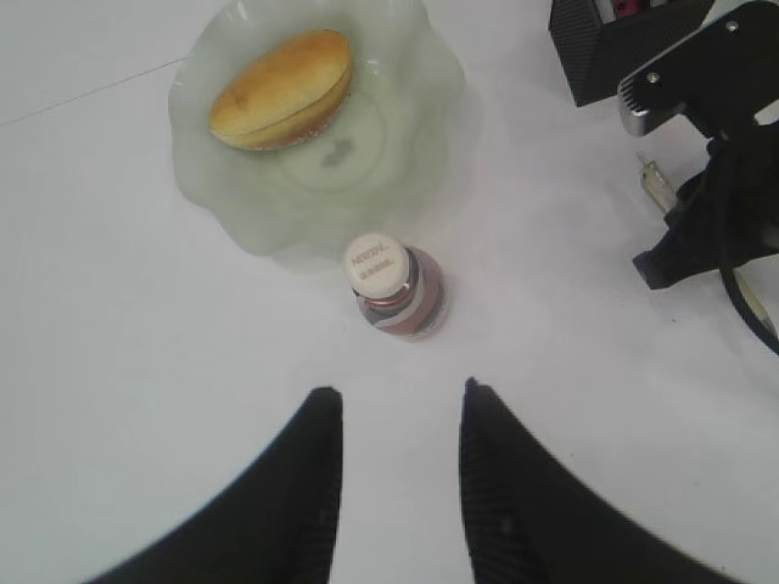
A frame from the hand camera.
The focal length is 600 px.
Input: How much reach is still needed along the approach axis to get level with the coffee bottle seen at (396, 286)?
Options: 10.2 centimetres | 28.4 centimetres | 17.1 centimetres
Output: 17.1 centimetres
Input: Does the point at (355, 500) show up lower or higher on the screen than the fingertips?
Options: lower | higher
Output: lower
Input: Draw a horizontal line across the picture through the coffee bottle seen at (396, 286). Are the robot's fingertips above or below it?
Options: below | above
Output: below
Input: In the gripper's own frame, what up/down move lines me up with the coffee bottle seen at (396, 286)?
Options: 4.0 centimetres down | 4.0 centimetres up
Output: 4.0 centimetres down
